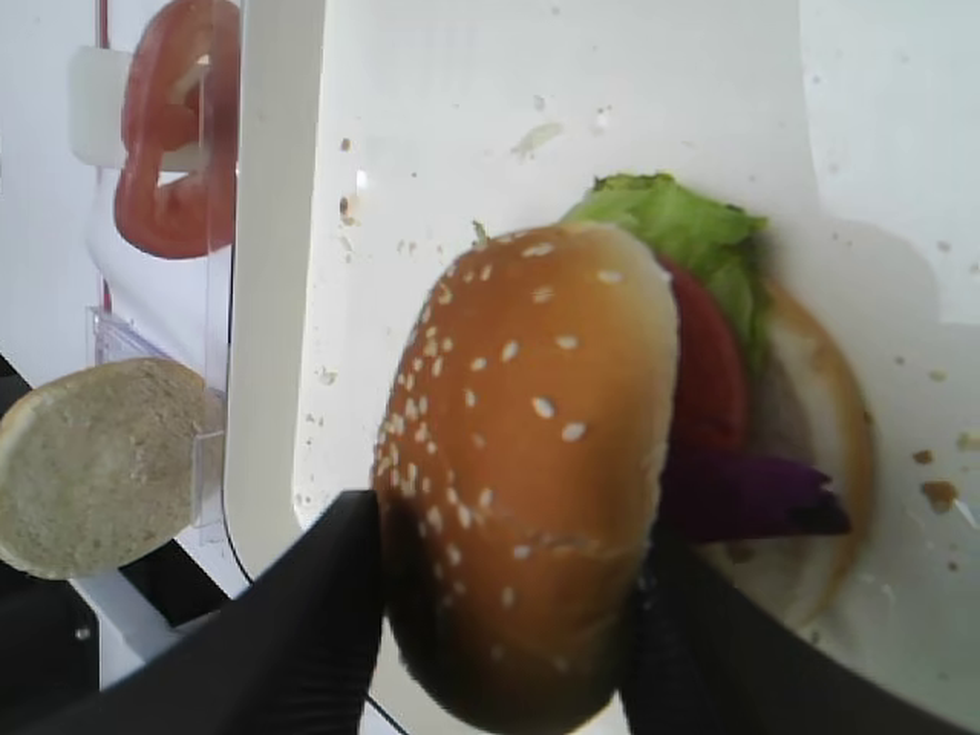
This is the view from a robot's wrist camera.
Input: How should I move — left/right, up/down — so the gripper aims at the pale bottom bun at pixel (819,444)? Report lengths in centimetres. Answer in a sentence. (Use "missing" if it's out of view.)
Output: The move is 5.9 centimetres to the right and 0.7 centimetres up.
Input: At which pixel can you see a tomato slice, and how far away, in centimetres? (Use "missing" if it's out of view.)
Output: (706,377), 13.3 centimetres
